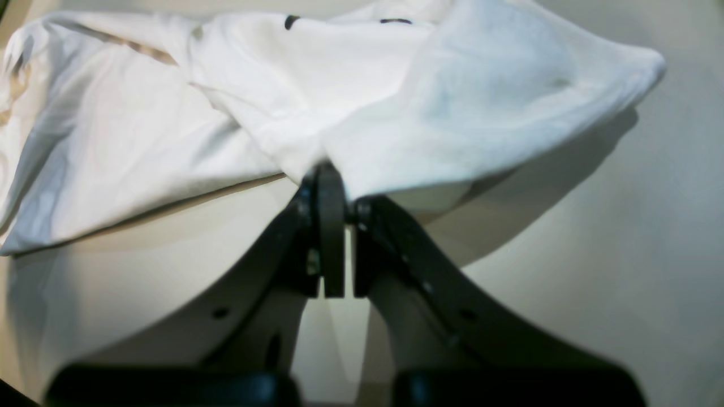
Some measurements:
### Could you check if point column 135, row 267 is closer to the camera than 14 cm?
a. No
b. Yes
a

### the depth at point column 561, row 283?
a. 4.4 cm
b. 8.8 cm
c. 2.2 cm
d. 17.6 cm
d

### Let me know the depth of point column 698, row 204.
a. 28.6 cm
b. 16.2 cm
b

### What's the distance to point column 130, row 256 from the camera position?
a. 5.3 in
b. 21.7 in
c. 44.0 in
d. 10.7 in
d

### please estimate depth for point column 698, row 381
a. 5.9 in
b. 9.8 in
a

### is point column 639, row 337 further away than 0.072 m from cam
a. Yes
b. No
a

